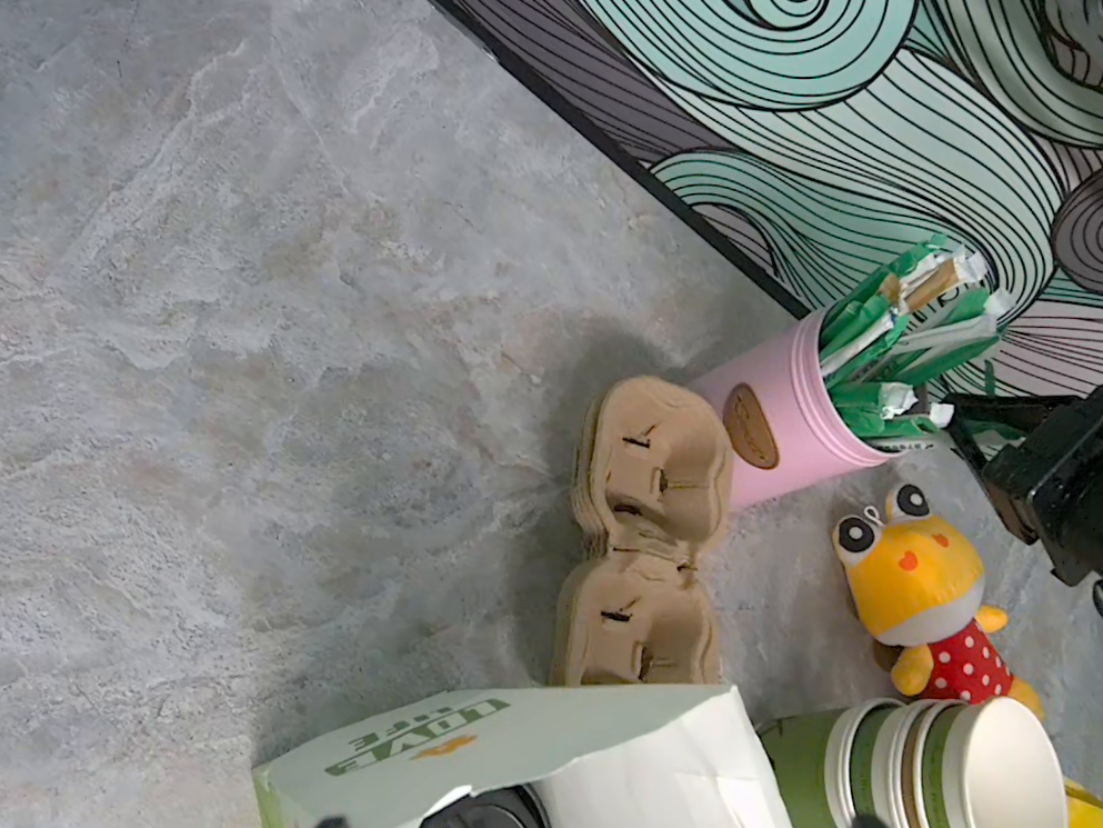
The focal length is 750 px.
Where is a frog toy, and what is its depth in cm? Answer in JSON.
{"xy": [916, 574], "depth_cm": 58.5}
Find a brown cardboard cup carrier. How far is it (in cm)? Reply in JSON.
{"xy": [657, 462], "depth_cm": 52.7}
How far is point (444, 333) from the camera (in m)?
0.506
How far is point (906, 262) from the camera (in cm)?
43.8
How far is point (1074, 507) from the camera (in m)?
0.357
